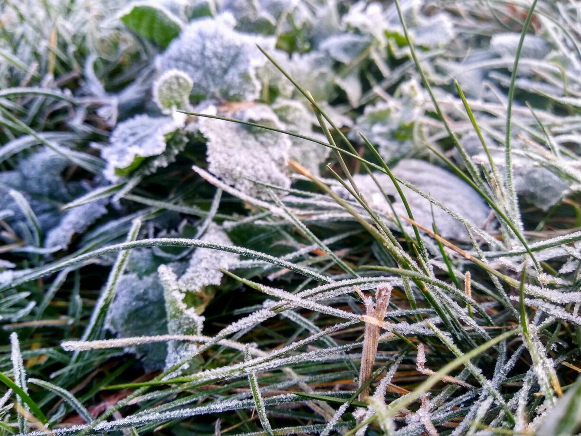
At what distance from the camera does the green leaf at (152, 24) appear?
A) 17 inches
B) 10 inches
B

Does point (183, 315) fall at a range of less than 20 inches from the camera?
A) Yes
B) No
A

For the log: distance between the green leaf at (152, 24) and point (320, 94)?
A) 2 inches
B) 16 inches
C) 4 inches
D) 8 inches
C

What's the depth to point (558, 189)?
A) 13 inches
B) 9 inches
C) 21 inches
B

